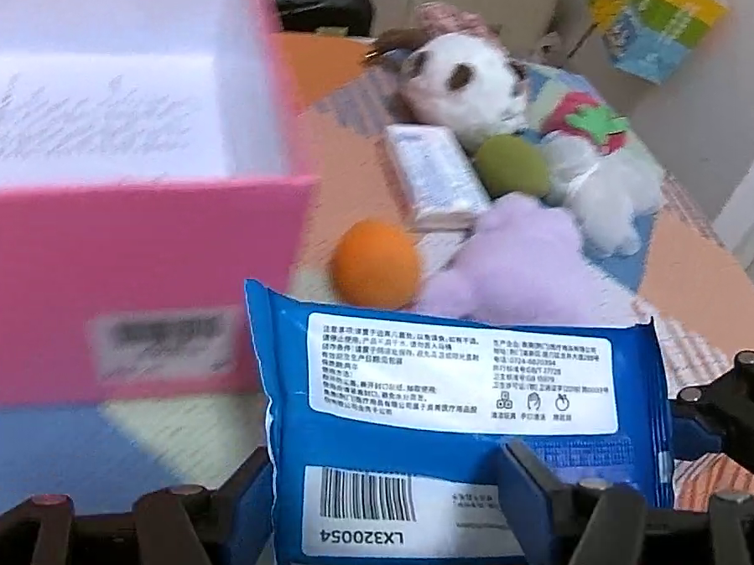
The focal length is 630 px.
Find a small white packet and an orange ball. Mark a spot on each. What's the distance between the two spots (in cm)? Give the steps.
Small white packet: pixel (434, 178), depth ≈ 34.7 cm
Orange ball: pixel (379, 262), depth ≈ 28.0 cm
Offset across the image ≈ 6.1 cm
Depth offset = 34.7 − 28.0 = 6.7 cm
Distance = √(offset across the image² + depth offset²) = √(6.1² + 6.7²) = 9.1 cm
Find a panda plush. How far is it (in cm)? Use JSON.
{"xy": [480, 82], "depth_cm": 36.0}
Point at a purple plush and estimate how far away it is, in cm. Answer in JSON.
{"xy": [513, 266], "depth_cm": 29.2}
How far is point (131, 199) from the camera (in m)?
0.157
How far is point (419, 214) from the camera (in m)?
0.334
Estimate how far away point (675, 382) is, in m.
0.318
